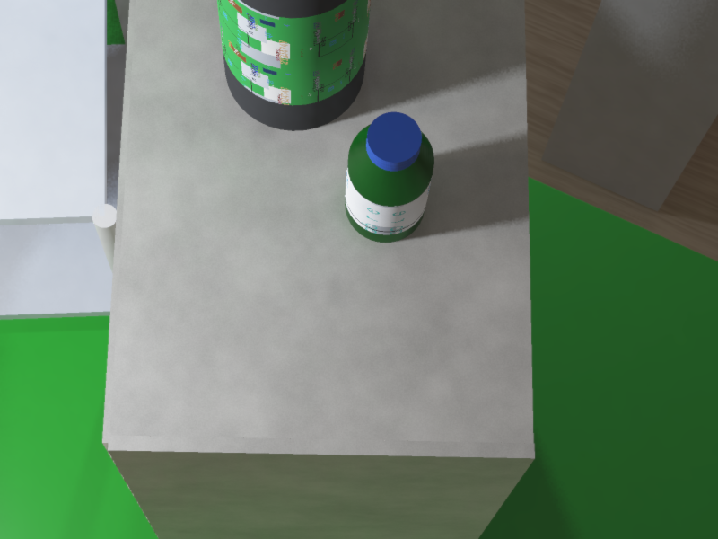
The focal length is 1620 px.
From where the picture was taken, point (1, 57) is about 1.33 m away.
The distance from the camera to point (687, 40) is 2.07 m.
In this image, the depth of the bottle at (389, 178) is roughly 0.90 m.
